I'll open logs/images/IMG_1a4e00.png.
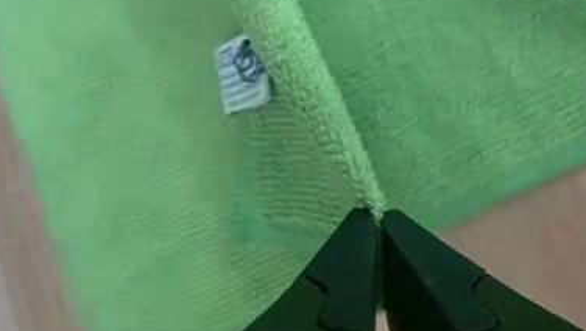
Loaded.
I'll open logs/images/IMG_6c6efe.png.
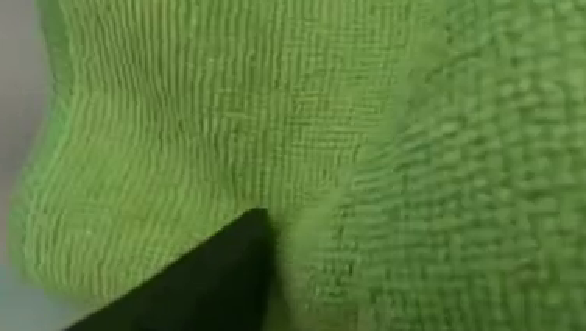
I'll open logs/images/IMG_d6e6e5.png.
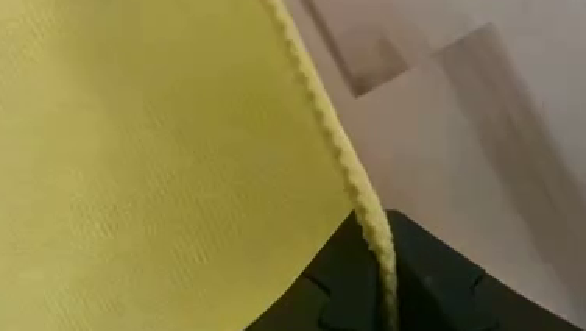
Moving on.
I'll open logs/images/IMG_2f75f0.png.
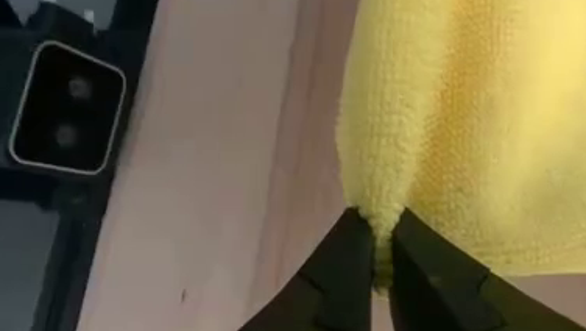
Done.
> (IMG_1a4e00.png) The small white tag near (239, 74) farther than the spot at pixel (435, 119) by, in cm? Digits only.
2.4
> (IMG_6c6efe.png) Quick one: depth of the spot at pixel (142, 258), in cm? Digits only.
12.0
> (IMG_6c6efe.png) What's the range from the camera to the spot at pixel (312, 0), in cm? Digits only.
11.8
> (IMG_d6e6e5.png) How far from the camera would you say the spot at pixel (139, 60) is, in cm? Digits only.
14.2
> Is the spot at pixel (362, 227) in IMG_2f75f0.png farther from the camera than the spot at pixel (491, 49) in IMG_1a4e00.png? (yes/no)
no
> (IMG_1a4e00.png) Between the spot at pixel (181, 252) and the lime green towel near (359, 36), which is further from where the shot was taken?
spot at pixel (181, 252)
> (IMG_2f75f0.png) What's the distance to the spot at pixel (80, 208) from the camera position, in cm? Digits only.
21.8
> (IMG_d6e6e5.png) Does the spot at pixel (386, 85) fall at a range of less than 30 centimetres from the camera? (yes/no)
yes
